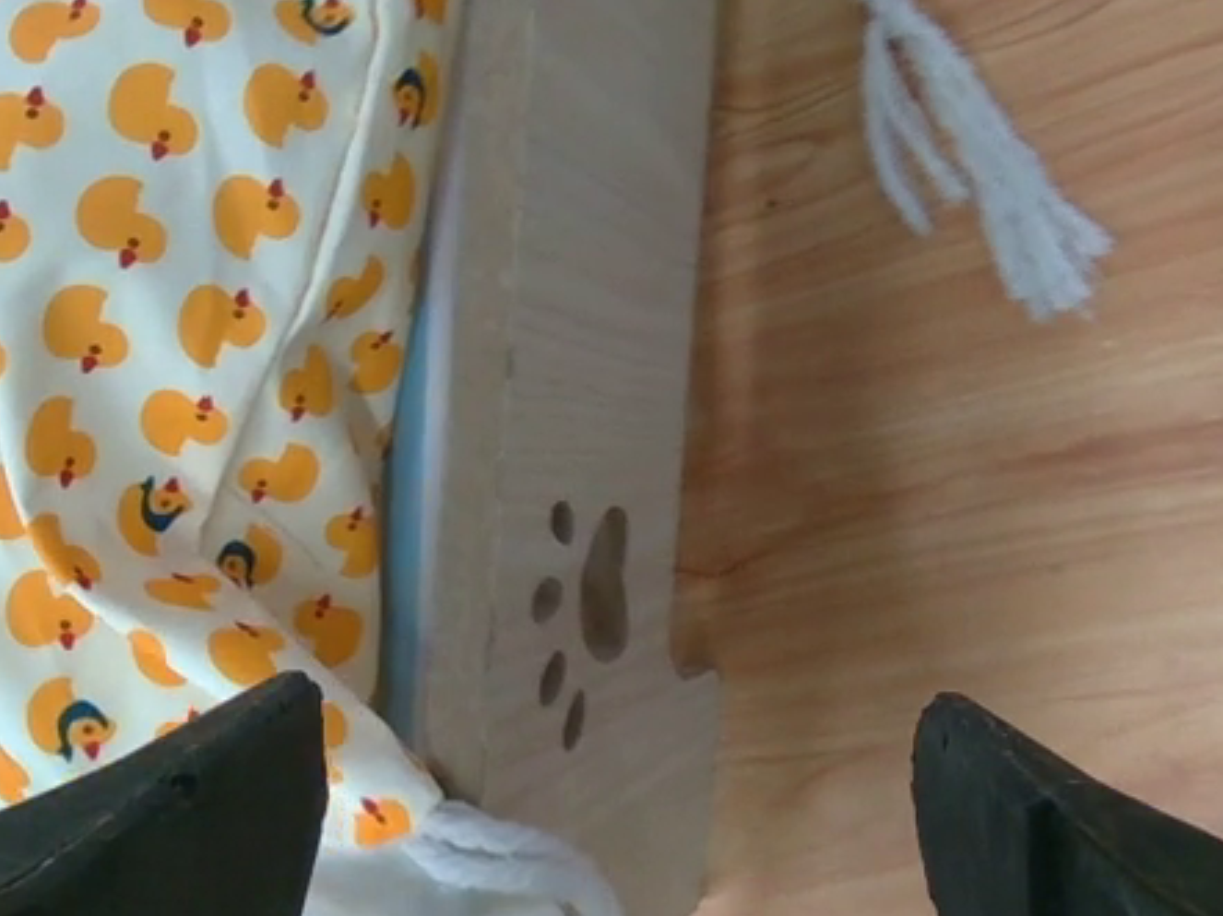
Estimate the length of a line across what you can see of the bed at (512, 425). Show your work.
Actual span: about 7.0 cm
Endpoints: (398, 424), (683, 427)
Apparent span = sqrt((683 - 398)^2 + (427 - 424)^2) = 285 px
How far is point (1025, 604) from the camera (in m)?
0.33
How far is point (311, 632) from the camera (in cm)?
26.7
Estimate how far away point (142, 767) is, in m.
0.11
